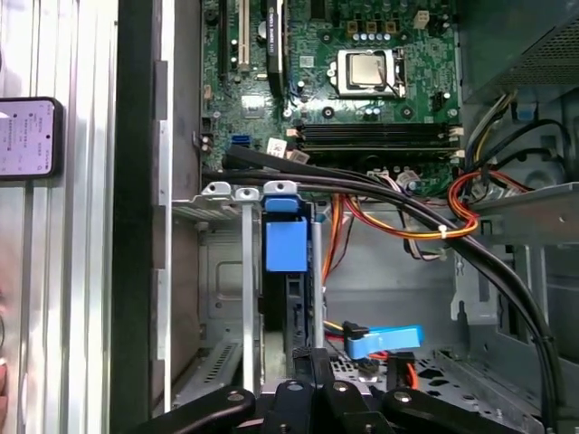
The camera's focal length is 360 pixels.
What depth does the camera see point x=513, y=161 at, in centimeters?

Point x=513, y=161 has a depth from the camera of 34.7 centimeters.

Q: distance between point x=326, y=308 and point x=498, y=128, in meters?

The Euclidean distance from point x=326, y=308 to point x=498, y=128 measures 0.242 meters.

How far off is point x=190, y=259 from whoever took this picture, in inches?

The distance from the camera to point x=190, y=259 is 12.2 inches.

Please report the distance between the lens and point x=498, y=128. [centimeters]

Looking through the camera, point x=498, y=128 is about 34.6 centimeters away.

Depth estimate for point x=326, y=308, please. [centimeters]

Seen from the camera, point x=326, y=308 lies at a depth of 32.8 centimeters.

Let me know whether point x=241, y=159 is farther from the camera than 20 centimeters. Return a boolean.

true

